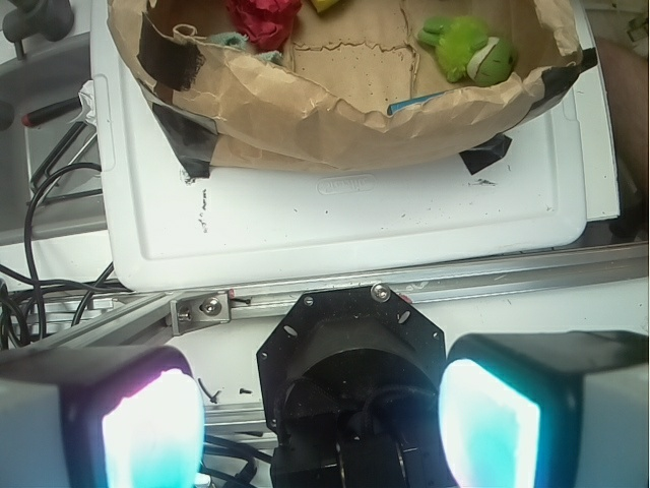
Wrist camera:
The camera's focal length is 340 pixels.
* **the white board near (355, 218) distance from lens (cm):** 29.2
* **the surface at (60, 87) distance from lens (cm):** 34.0
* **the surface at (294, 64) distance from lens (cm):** 27.5
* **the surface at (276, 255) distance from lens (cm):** 29.4
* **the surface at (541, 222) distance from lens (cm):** 28.3
